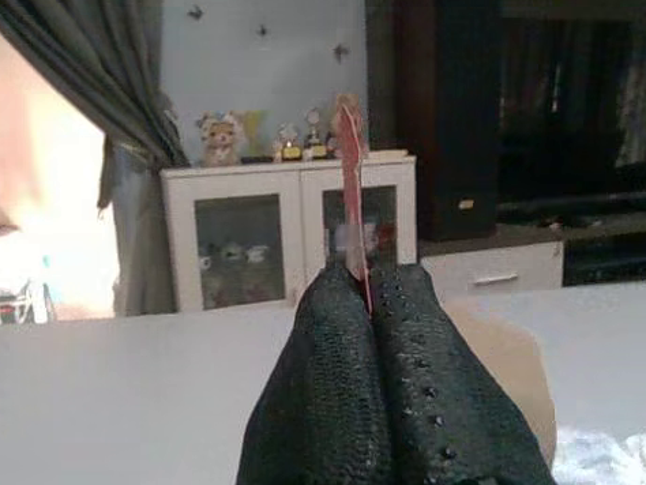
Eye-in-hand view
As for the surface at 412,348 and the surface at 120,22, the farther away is the surface at 120,22.
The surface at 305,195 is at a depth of 4 feet.
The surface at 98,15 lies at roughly 4 feet from the camera.
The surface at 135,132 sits 5 feet from the camera.
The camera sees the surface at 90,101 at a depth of 5 feet.
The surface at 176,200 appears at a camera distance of 4 feet.
